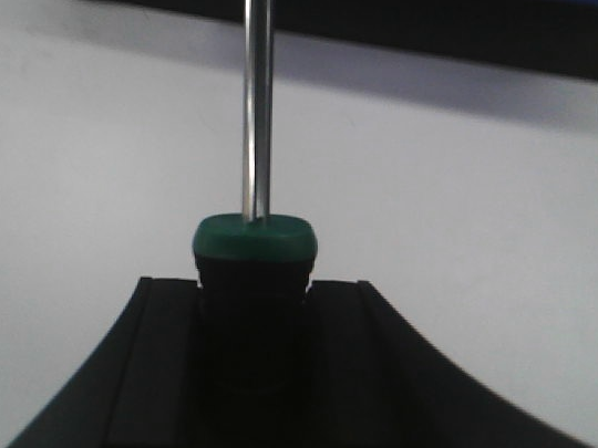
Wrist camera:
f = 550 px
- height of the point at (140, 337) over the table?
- about 31.9 centimeters
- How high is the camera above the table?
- about 40.7 centimeters
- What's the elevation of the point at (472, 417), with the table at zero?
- about 33.2 centimeters
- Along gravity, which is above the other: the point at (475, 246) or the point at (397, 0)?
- the point at (397, 0)
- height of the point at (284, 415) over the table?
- about 30.4 centimeters
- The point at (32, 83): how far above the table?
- about 0.0 centimeters
